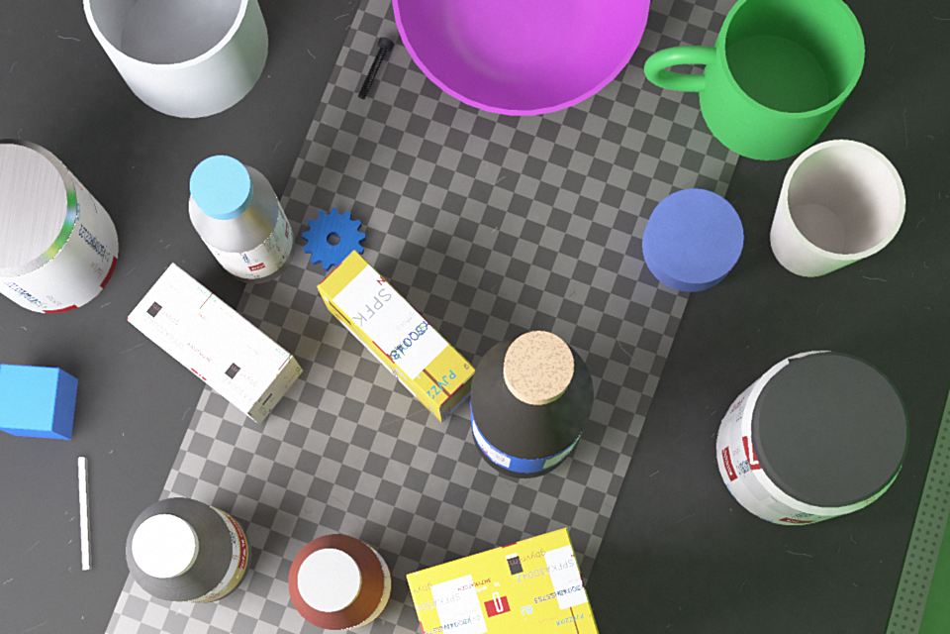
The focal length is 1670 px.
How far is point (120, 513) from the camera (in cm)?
94.1
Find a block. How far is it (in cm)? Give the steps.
Pixel: (37, 401)
Opposite edges: (34, 435), (39, 366)
Span in the image = √((39 − 34)² + (435 − 366)²) = 69 px
True span ≈ 3.8 cm
Distance from the camera = focal length × true span ÷ span in the image = 1670 × 3.8 ÷ 69 = 92.0 cm
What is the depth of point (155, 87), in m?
0.930
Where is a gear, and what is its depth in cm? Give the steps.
Pixel: (326, 231)
Opposite edges: (304, 250), (361, 222)
Span in the image = √((361 − 304)² + (250 − 222)²) = 64 px
True span ≈ 3.6 cm
Distance from the camera = focal length × true span ÷ span in the image = 1670 × 3.6 ÷ 64 = 93.9 cm
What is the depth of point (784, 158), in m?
0.974
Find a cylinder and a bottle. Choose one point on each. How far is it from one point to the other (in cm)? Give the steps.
Cylinder: pixel (692, 240), depth ≈ 94.1 cm
Bottle: pixel (240, 220), depth ≈ 84.9 cm
Offset across the image ≈ 24.2 cm
Depth offset = 94.1 − 84.9 = 9.2 cm
Total distance = √(offset across the image² + depth offset²) = √(24.2² + 9.2²) = 25.9 cm
